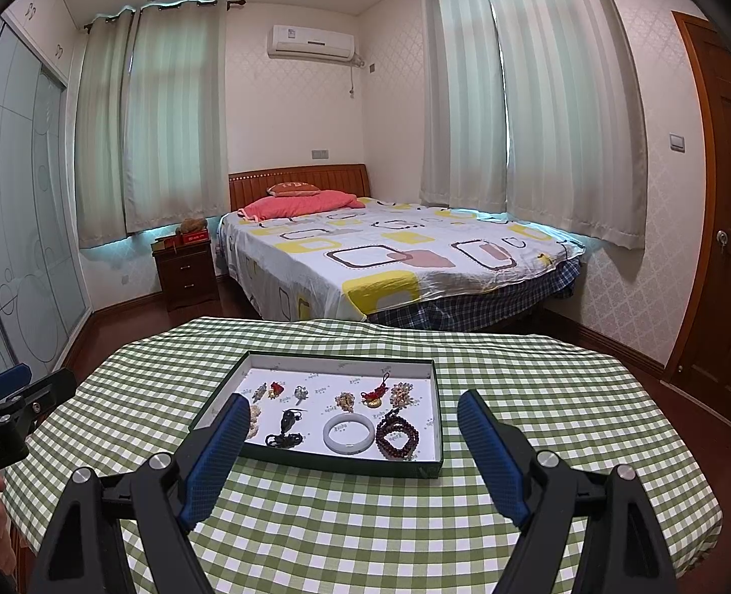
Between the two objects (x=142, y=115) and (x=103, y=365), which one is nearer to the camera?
(x=103, y=365)

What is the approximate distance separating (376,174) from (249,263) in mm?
1887

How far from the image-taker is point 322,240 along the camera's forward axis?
120.9cm

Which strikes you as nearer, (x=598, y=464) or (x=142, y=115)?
(x=598, y=464)

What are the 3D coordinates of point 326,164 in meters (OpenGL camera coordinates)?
(-0.364, 1.306, -2.818)

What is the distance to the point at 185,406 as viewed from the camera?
0.429 meters

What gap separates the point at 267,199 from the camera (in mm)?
2267

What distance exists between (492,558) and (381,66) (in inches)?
130.17

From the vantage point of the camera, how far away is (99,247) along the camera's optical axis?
5.929 ft

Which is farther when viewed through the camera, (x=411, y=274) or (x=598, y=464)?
(x=411, y=274)

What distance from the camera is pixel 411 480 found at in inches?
12.43

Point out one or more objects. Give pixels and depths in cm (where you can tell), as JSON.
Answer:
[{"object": "wooden door", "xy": [730, 253]}, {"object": "red charm", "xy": [375, 397], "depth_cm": 45.6}, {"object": "white bangle", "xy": [348, 433]}, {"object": "black pendant", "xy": [288, 427], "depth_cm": 39.4}, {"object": "dark bead bracelet", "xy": [399, 435]}, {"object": "green-and-white checked cloth", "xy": [363, 540], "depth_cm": 24.3}]

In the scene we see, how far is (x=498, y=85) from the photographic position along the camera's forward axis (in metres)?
1.483

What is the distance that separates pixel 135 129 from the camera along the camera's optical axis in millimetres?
1639

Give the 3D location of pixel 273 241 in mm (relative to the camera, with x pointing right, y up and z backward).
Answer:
(-395, 244, -1283)

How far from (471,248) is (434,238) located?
0.591 feet

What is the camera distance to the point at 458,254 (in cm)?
106.9

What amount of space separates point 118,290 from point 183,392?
7.740ft
